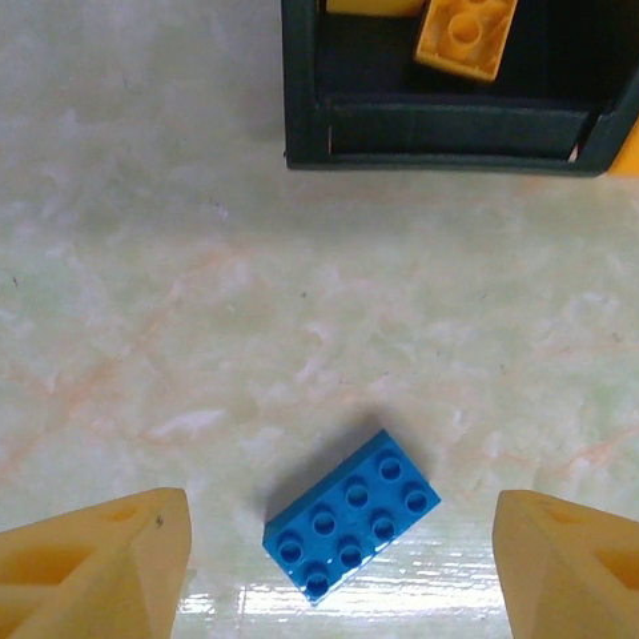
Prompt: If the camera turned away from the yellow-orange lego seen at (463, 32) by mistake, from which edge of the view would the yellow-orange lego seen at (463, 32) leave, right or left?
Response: right

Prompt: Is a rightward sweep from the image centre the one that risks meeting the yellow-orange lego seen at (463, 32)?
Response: yes

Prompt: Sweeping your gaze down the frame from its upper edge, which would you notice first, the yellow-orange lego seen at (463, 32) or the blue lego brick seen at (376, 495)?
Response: the yellow-orange lego

